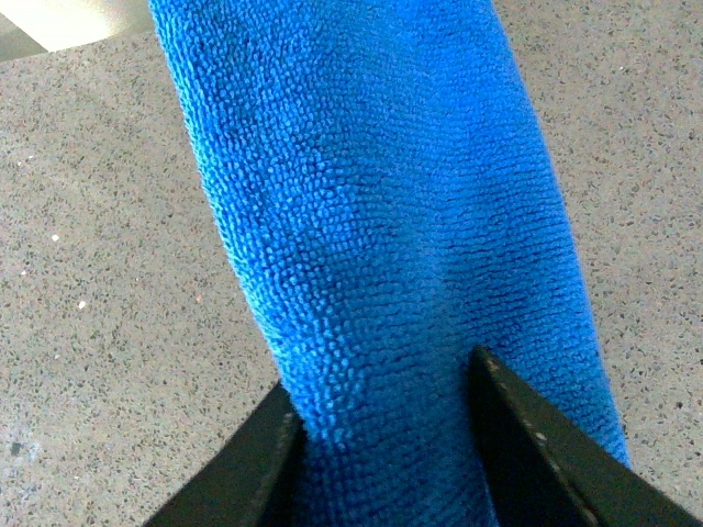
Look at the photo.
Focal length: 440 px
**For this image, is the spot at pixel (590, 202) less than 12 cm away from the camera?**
no

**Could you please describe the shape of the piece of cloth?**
It is a long strip that looks folded or bunched lengthwise.

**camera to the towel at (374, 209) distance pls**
Measured from the camera, the towel at (374, 209) is 9 cm away.

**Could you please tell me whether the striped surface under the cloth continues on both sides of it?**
The surface does continue on both sides of the cloth, but it is speckled rather than striped.

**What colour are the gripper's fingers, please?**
Black or very dark

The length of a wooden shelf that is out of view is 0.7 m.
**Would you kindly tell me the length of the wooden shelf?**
The wooden shelf is 0.7 m long.

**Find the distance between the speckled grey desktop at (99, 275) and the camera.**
Seen from the camera, the speckled grey desktop at (99, 275) lies at a depth of 27 cm.

